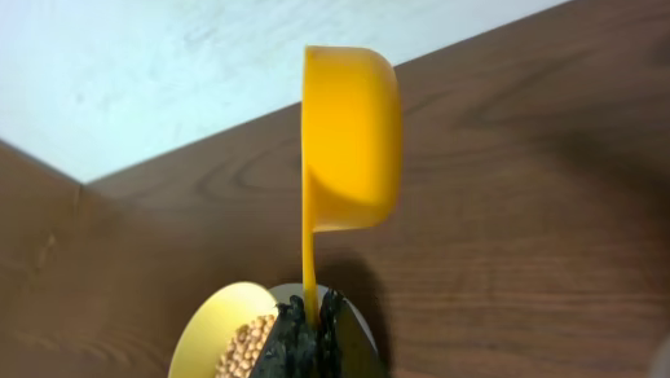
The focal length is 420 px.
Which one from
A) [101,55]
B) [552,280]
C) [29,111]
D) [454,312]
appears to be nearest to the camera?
[552,280]

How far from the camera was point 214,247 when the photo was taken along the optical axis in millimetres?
507

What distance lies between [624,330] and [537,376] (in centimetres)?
5.2

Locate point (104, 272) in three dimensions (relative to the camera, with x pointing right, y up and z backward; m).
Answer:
(-0.373, -0.135, -0.650)

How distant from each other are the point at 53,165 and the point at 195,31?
0.63 m

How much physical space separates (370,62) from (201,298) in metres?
0.42

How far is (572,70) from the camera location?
0.34 metres

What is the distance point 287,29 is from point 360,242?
9.76 inches

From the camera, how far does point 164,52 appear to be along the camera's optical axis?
1.703 feet

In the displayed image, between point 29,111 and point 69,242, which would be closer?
point 29,111

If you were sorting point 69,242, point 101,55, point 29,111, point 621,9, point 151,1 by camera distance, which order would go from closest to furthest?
point 621,9 → point 151,1 → point 101,55 → point 29,111 → point 69,242

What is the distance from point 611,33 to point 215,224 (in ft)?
1.47

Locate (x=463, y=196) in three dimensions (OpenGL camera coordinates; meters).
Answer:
(0.101, -0.006, -0.342)

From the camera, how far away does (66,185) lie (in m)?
0.92

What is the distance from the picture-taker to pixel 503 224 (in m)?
0.31

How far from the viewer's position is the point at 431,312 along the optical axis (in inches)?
12.09

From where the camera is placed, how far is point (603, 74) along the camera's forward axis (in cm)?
32.7

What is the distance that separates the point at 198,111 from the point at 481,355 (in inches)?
19.92

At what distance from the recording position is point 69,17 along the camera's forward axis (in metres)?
0.50

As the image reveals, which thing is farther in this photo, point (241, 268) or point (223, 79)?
point (223, 79)

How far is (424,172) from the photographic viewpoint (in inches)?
14.81

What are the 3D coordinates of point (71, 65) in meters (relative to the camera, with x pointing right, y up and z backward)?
(-0.380, 0.179, -0.574)

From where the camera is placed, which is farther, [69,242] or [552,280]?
[69,242]
